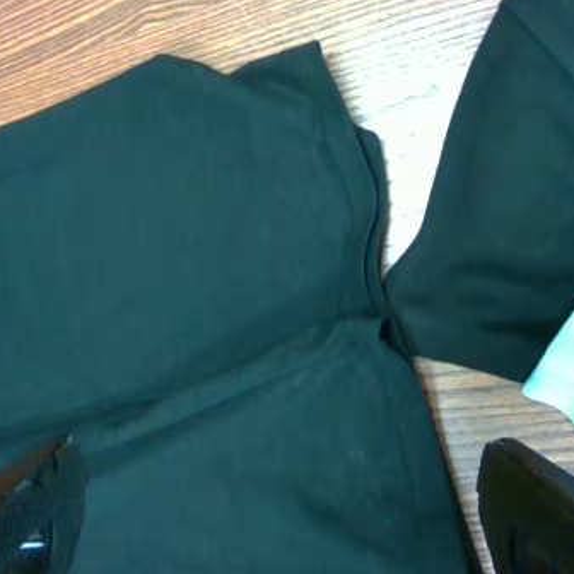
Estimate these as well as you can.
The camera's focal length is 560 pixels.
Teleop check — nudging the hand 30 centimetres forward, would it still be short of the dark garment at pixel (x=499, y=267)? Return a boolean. False
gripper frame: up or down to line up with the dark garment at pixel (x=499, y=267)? Down.
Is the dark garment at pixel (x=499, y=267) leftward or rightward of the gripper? Right.
